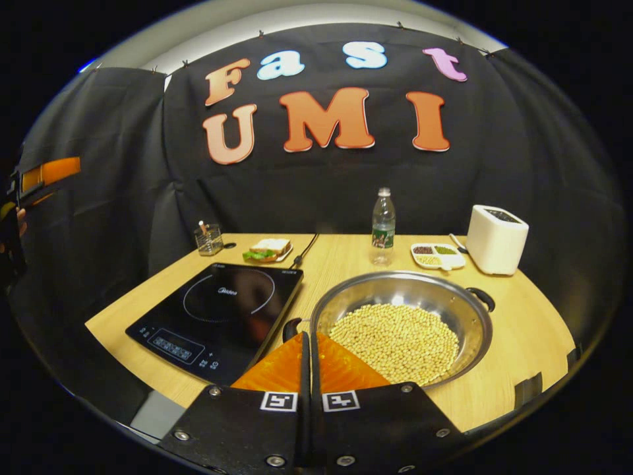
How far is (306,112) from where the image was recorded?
74.1cm

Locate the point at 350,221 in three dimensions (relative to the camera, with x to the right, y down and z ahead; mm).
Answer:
(146, -79, 895)

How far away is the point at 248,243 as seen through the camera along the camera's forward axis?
31.81 inches

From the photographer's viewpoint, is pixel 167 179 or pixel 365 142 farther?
pixel 167 179

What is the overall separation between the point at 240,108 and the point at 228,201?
1.767 feet

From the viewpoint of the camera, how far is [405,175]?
0.781 meters

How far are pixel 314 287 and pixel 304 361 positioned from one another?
15.98 inches

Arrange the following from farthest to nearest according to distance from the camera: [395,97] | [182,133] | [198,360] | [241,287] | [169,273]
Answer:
[182,133] → [395,97] → [169,273] → [241,287] → [198,360]

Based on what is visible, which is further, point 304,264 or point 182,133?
point 182,133

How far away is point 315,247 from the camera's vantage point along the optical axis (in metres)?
0.750

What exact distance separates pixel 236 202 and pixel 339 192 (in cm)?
50.0

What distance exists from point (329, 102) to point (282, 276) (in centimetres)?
78.5

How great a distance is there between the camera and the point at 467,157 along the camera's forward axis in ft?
2.247

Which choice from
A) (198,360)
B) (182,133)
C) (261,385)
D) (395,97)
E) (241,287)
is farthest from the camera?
(182,133)

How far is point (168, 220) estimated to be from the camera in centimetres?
93.7

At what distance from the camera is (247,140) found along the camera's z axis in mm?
835

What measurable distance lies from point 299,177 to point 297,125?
263 mm

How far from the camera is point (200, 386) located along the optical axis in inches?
8.02

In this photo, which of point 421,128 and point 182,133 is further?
point 182,133

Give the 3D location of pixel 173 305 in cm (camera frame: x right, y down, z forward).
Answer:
(-29.6, 16.0, 34.3)

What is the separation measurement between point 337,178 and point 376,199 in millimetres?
186

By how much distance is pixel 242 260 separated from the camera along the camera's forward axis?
26.30 inches

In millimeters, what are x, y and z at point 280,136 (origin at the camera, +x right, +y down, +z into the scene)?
(-149, -495, 802)
